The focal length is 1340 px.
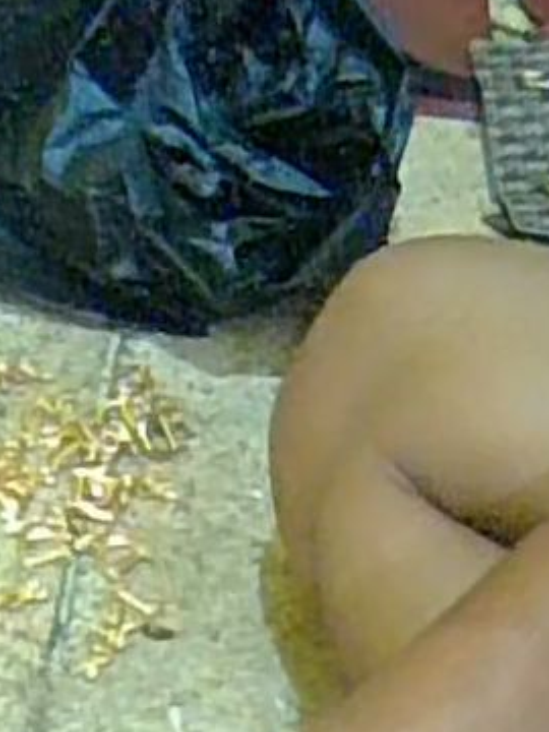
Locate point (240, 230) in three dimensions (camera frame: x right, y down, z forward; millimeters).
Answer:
(-18, -69, 704)

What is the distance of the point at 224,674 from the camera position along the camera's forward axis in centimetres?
54.0

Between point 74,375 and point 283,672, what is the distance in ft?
0.649

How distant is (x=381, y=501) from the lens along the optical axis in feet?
1.425

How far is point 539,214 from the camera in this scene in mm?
796

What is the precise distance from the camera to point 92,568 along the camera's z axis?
57.2 cm

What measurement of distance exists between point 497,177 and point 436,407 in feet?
1.349

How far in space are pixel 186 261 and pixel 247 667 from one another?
22.8 centimetres

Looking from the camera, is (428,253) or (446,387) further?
(428,253)

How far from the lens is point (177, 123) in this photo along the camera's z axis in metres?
0.716

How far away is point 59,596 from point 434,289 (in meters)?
0.207

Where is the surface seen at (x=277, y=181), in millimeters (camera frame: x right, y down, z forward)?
(1, -97, 730)

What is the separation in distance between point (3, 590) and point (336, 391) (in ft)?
0.633

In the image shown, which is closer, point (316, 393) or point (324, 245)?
point (316, 393)

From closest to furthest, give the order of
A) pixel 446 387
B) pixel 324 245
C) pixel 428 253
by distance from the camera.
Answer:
1. pixel 446 387
2. pixel 428 253
3. pixel 324 245

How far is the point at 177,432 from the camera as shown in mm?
638

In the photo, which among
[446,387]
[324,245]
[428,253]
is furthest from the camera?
[324,245]

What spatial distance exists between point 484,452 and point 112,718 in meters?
0.192

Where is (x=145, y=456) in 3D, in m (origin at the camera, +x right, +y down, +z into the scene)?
(-0.060, 0.042, 0.623)

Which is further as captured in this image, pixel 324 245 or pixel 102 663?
pixel 324 245

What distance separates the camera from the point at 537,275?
0.498 meters

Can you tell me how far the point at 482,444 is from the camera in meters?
0.435

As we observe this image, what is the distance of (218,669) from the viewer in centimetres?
54.1
